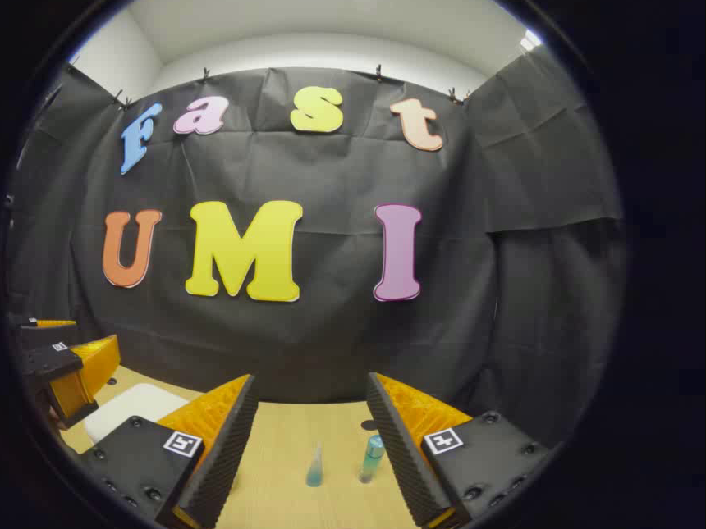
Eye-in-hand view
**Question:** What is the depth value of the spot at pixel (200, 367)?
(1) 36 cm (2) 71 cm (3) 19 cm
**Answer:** (2) 71 cm

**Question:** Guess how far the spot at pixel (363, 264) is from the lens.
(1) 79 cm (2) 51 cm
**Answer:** (1) 79 cm

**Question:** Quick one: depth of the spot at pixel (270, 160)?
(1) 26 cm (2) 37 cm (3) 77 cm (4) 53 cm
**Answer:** (3) 77 cm

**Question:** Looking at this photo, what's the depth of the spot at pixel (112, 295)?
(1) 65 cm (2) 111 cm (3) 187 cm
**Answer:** (1) 65 cm

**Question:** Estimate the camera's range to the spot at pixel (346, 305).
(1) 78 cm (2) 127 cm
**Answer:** (1) 78 cm

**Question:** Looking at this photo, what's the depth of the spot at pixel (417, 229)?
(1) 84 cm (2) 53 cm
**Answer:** (1) 84 cm

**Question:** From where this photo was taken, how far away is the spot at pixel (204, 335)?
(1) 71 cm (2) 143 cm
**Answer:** (1) 71 cm

